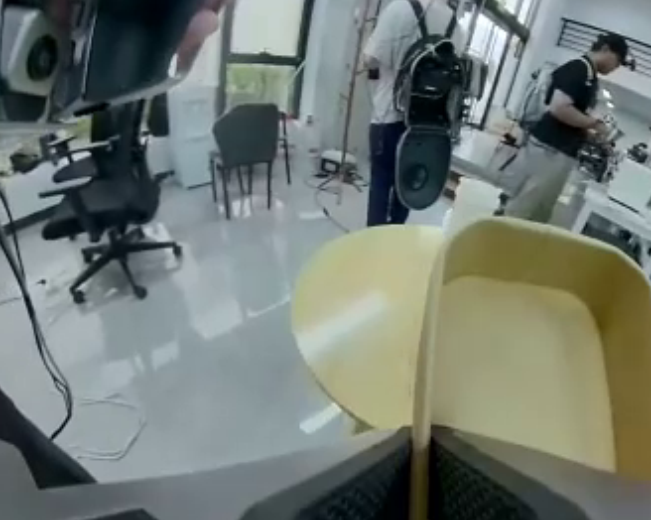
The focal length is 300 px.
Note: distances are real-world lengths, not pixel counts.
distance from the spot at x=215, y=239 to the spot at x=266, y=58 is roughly 219 cm
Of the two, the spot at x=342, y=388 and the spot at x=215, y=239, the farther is the spot at x=215, y=239.
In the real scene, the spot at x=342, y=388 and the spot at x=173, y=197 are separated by 255 cm, point to point.
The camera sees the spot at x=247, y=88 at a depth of 305 cm.
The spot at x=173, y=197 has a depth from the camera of 249 cm.
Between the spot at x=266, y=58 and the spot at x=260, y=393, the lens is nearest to the spot at x=260, y=393.
